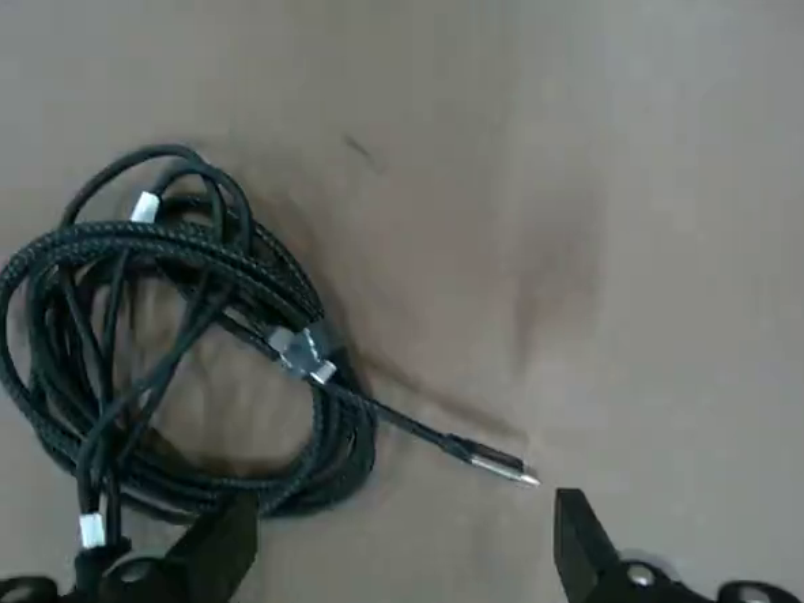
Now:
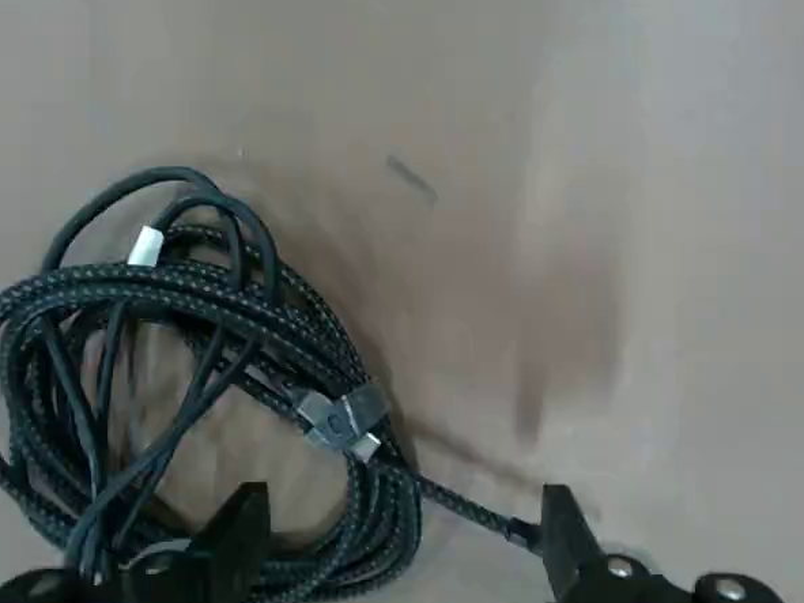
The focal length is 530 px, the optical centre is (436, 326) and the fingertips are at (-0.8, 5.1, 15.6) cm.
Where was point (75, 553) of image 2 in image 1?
[83, 473]
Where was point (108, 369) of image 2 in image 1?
[113, 310]
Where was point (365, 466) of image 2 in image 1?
[326, 391]
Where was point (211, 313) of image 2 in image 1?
[196, 260]
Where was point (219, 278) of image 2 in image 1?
[204, 234]
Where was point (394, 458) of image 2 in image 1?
[350, 383]
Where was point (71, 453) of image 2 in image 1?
[81, 387]
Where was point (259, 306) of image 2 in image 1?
[235, 255]
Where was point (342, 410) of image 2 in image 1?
[304, 341]
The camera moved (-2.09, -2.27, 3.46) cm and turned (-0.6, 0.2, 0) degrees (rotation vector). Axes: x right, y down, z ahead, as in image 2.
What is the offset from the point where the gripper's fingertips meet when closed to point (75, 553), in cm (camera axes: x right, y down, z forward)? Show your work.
Match in image 1: (83, 473)
Lens distortion: small
With the camera's turn undone = (83, 473) rotated by (0.6, -0.2, 0) degrees = (81, 467)
Shift in y = 467 - 553 = -86 px
Pixels from centre = 467 - 326 = 141 px
Depth = (focal length * move down - pixels from centre * move ahead) / shift = (530 * (-2.27) - 141 * 3.46) / (-86) = (-1203.1 - 487.86) / (-86) = -1690.96 / (-86) = 19.7 cm
Right of the camera ≈ -13.6 cm
Down from the camera ≈ 8.6 cm
From the fingertips = (right, down, depth) - fingertips = (-13.6, 8.6, 19.7) - (-0.8, 5.1, 15.6) = (-12.8, 3.5, 4.1) cm
Is that point where the fingertips would close? no
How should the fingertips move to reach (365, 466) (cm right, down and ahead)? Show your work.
Match in image 1: (326, 391)
Lens distortion: small
With the camera's turn undone = (326, 391) rotated by (0.6, -0.2, 0) degrees = (324, 385)
Shift in y = 385 - 466 = -81 px
Pixels from centre = 385 - 326 = 59 px
Depth = (focal length * move down - pixels from centre * move ahead) / shift = (530 * (-2.27) - 59 * 3.46) / (-81) = (-1203.1 - 204.14) / (-81) = -1407.24 / (-81) = 17.4 cm
Right of the camera = (x - centre x) * depth / focal length = (365 - 436) * 17.4 / 530 = -2.3 cm
Down from the camera = (y - centre y) * depth / focal length = (466 - 326) * 17.4 / 530 = 4.6 cm
From the fingertips = (right, down, depth) - fingertips = (-2.3, 4.6, 17.4) - (-0.8, 5.1, 15.6) = (-1.5, -0.5, 1.8) cm
Is that point where the fingertips would close? no
